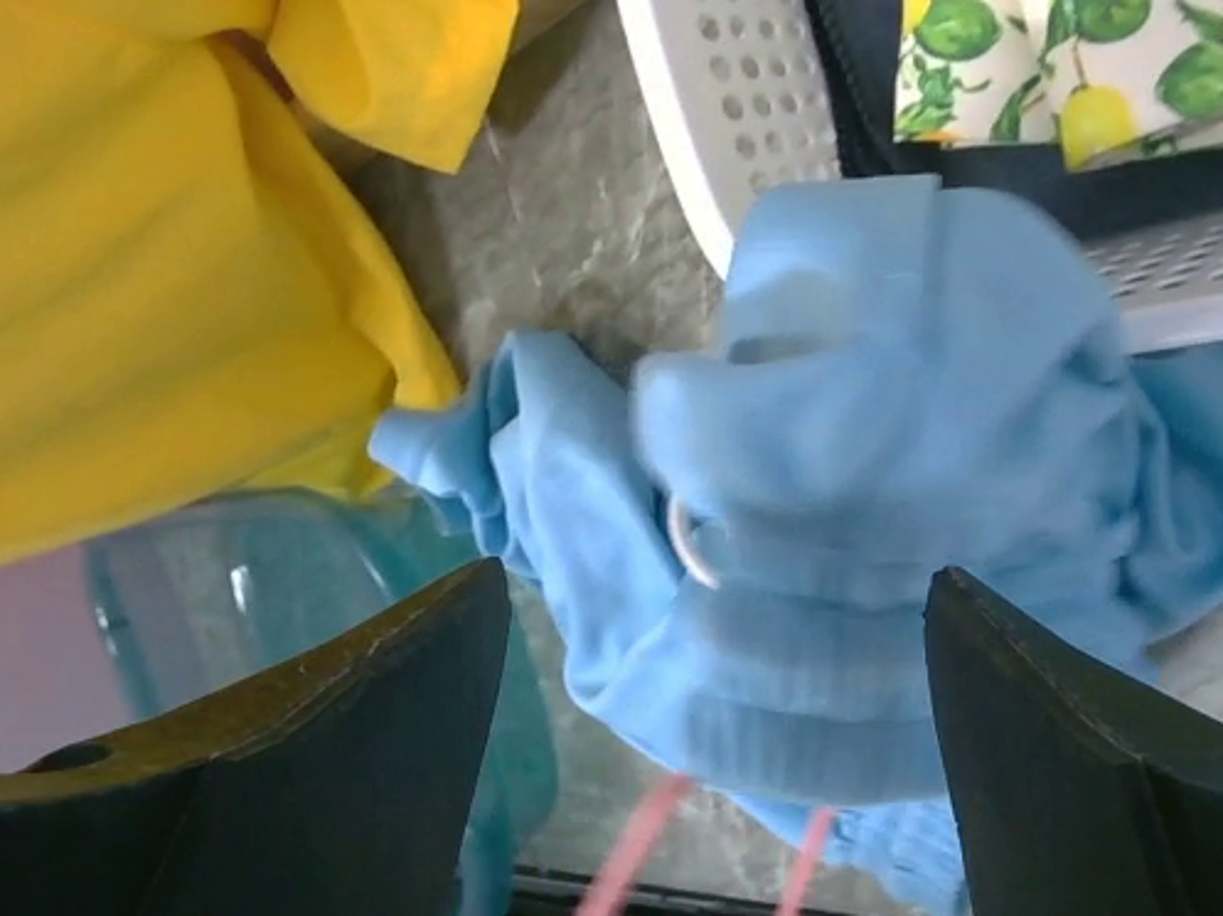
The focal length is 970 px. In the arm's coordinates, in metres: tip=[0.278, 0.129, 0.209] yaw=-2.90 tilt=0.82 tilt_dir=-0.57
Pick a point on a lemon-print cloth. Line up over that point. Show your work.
Lemon-print cloth: at (1199, 11)
Spot straight below the gripper: (877, 490)
Offset right in the image ≈ 0.022 m
Offset up in the image ≈ 0.093 m
Image right, in the arm's axes = (cos(yaw), sin(yaw)) = (cos(-2.90), sin(-2.90)) = (-0.971, -0.239)
Image up, in the arm's axes = (-sin(yaw), cos(yaw)) = (0.239, -0.971)
Move = offset right × image right + offset up × image up = 0.022 × (-0.971, -0.239) + 0.093 × (0.239, -0.971) = (0.001, -0.096) m
Goal = tip + move = (0.278, 0.129) + (0.001, -0.096) = (0.279, 0.033) m
Distance to move = √(0.001² + (-0.096)²) = 0.096 m
Already lined up (within 0.02 m)? 0.096 ≥ 0.02, so no
